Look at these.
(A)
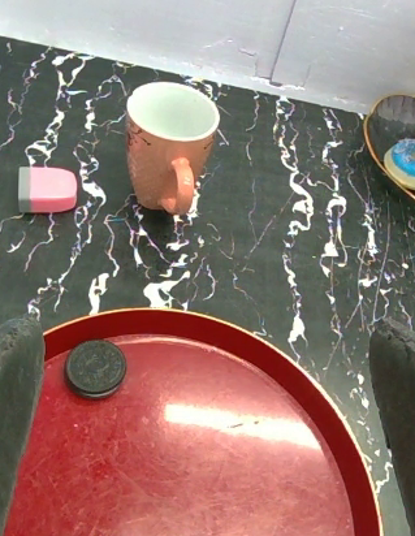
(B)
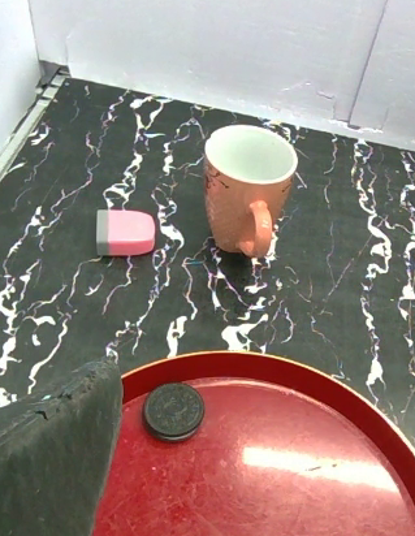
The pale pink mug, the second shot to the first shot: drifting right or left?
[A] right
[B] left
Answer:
B
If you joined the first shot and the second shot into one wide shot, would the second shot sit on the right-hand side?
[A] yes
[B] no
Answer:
B
